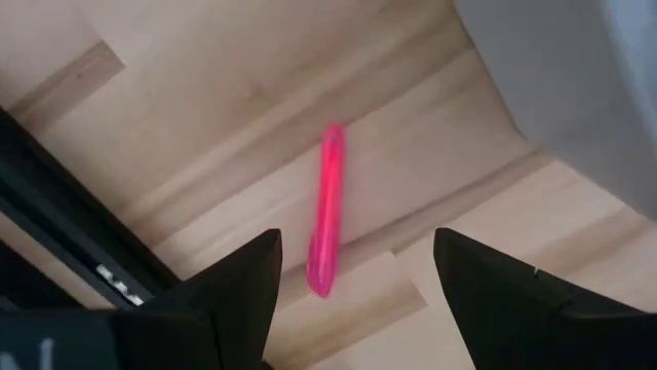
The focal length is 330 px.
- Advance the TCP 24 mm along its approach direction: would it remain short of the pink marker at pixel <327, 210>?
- Yes
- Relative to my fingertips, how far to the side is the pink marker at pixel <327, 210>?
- 0.5 in to the left
